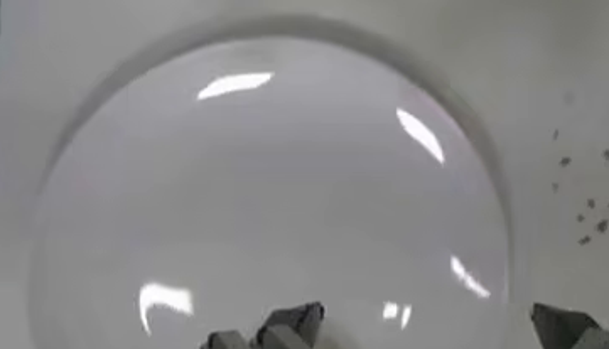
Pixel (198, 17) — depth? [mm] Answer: 403
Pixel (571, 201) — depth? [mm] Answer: 405
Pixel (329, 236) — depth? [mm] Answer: 396
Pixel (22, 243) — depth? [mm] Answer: 397
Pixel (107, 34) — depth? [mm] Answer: 401
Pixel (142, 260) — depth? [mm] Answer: 390
